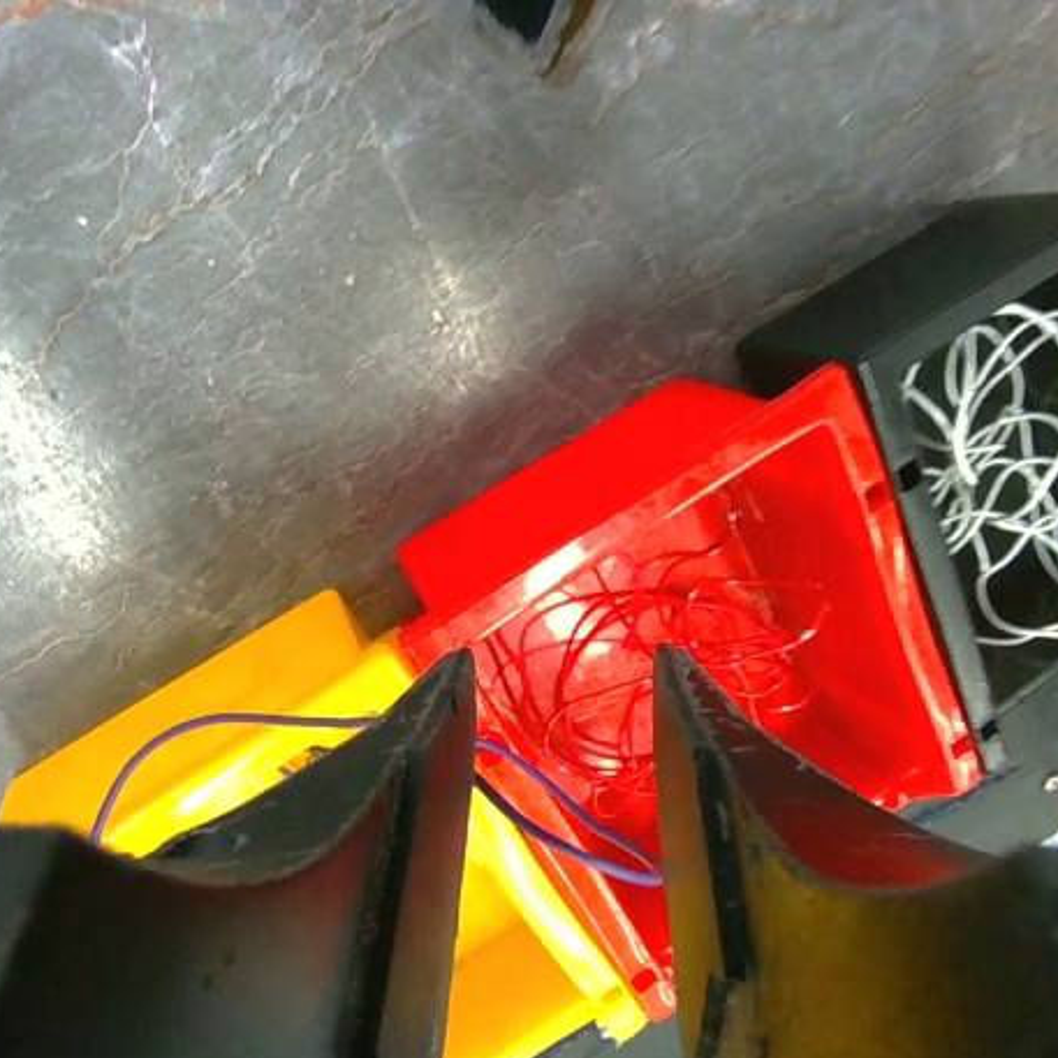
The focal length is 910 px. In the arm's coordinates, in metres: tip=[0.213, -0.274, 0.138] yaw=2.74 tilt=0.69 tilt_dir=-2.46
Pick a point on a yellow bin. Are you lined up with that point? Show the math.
Yellow bin: pixel (510, 950)
Spot straight below the gripper: (482, 594)
Error right in the picture ~ 0.026 m
Error up in the picture ~ -0.153 m
Picture right, in the arm's axes = (cos(yaw), sin(yaw)) = (cos(2.74), sin(2.74)) = (-0.920, 0.391)
Picture up, in the arm's axes = (-sin(yaw), cos(yaw)) = (-0.391, -0.920)
Move = error right * picture right + error up * picture up = 0.026 * (-0.920, 0.391) + (-0.153) * (-0.391, -0.920) = (0.036, 0.151) m
Goal = tip + move = (0.213, -0.274) + (0.036, 0.151) = (0.249, -0.123) m
Length of the move = sqrt(0.036**2 + 0.151**2) = 0.155 m
Lined up (within 0.02 m)? 0.155 >= 0.02, so no
